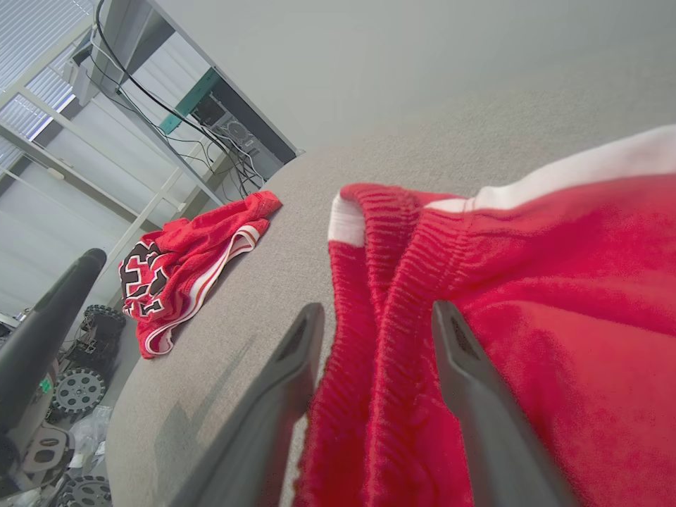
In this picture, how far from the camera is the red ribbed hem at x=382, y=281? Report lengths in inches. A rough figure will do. About 5 inches.
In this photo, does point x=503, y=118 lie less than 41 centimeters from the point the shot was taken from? yes
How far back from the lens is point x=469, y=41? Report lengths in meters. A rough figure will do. Maybe 0.52 meters.
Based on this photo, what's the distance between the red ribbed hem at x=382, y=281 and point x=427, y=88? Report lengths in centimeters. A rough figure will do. Around 60 centimeters, point to point.
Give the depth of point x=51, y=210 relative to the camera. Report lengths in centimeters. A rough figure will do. Approximately 238 centimeters.
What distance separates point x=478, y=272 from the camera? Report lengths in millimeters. Its depth is about 108 millimeters.
